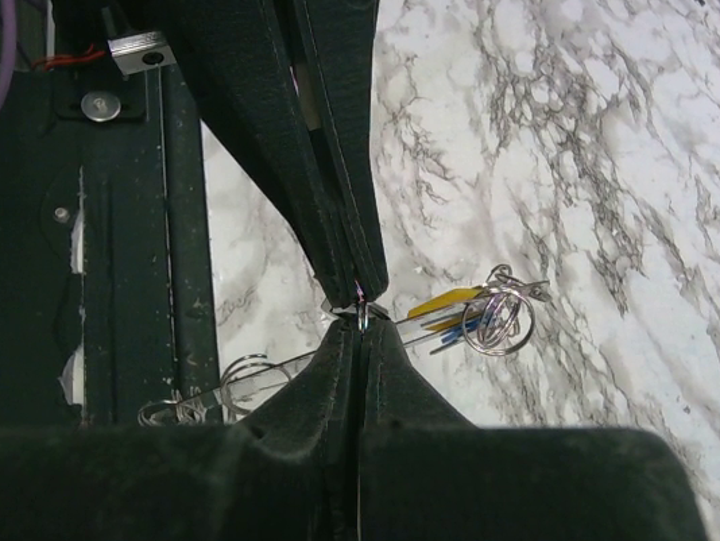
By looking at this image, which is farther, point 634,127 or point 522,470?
point 634,127

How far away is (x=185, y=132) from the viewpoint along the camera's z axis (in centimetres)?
47.0

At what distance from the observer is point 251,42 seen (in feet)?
0.354

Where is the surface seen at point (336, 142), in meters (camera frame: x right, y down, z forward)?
(-0.005, -0.030, 0.124)

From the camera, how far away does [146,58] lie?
156 millimetres

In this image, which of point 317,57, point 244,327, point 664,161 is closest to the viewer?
point 317,57

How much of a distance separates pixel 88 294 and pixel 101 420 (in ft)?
0.307

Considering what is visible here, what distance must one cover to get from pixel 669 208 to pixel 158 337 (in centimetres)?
52.8

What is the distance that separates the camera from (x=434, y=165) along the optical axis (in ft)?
1.677

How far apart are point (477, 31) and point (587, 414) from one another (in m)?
0.422

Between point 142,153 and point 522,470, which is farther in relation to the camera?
point 142,153

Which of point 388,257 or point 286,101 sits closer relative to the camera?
point 286,101

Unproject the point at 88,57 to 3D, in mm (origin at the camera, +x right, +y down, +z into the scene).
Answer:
(-234, -184, 463)

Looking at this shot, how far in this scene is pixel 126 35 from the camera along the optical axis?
15.2 centimetres

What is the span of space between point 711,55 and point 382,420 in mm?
802

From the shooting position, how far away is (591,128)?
57.1cm

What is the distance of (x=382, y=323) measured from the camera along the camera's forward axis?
13.6 cm

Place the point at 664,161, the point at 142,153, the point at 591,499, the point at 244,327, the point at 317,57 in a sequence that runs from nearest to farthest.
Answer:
the point at 591,499 → the point at 317,57 → the point at 244,327 → the point at 142,153 → the point at 664,161

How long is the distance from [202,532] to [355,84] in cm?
10.5

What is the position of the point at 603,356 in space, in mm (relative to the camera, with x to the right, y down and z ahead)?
(228, 81, 482)

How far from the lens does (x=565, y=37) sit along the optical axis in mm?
611

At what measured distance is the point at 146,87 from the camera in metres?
0.473

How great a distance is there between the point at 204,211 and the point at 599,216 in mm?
388
